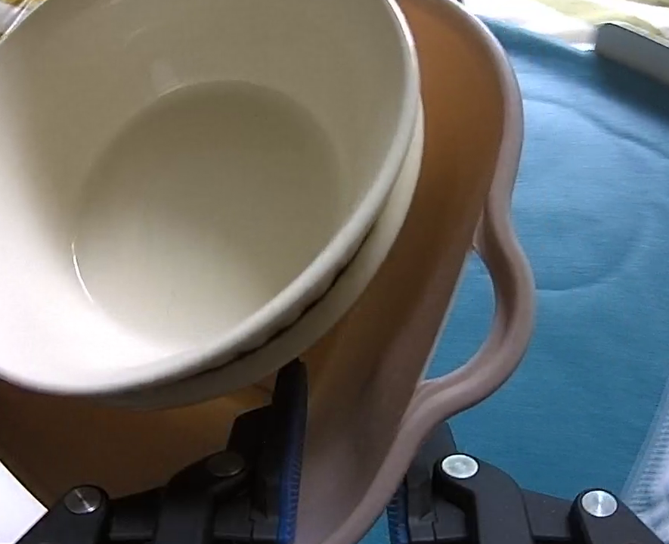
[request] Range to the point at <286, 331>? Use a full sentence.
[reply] The z-distance from the camera to the point at <286, 331> is 7.3 centimeters.
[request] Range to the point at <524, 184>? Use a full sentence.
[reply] The z-distance from the camera to the point at <524, 184> is 24.2 centimeters.
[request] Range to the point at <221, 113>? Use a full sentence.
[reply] The z-distance from the camera to the point at <221, 113> is 12.5 centimeters.
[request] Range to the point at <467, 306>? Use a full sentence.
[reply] The z-distance from the camera to the point at <467, 306> is 22.2 centimeters.
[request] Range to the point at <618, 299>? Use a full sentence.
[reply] The z-distance from the camera to the point at <618, 299> is 20.6 centimeters.
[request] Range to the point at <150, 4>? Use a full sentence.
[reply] The z-distance from the camera to the point at <150, 4> is 10.9 centimeters.
